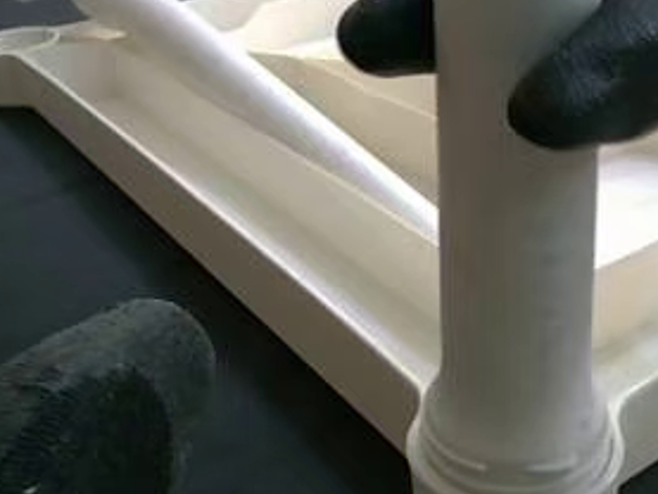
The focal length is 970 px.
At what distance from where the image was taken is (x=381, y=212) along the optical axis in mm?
349

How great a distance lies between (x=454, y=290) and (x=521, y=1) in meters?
0.066

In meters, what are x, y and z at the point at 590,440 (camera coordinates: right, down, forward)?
(0.061, 0.045, 0.222)

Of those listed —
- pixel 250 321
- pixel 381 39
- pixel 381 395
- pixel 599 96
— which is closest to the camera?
pixel 599 96

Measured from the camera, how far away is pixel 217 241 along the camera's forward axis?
35.9cm

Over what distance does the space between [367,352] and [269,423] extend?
40 millimetres

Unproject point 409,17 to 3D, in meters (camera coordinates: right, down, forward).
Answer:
(0.017, -0.049, 0.204)

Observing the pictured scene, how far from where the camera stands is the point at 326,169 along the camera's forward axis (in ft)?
1.247

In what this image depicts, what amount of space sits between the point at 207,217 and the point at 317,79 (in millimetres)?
143

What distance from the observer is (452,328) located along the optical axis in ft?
0.713

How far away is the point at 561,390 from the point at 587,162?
2.16 inches

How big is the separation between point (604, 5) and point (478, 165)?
0.039 metres

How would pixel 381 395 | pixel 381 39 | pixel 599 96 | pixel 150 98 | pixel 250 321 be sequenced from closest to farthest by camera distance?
pixel 599 96, pixel 381 39, pixel 381 395, pixel 250 321, pixel 150 98

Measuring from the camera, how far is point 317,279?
361mm

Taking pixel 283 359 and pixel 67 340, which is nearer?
pixel 67 340

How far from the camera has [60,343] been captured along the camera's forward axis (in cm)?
8.7

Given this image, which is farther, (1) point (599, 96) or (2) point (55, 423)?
(1) point (599, 96)

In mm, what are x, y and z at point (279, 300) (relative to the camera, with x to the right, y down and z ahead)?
(-16, 17, 327)

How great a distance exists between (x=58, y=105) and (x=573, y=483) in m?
0.344

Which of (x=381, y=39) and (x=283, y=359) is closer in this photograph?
(x=381, y=39)

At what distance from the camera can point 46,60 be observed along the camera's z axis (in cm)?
52.0

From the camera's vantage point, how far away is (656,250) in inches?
12.32

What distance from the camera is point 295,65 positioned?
48.5cm
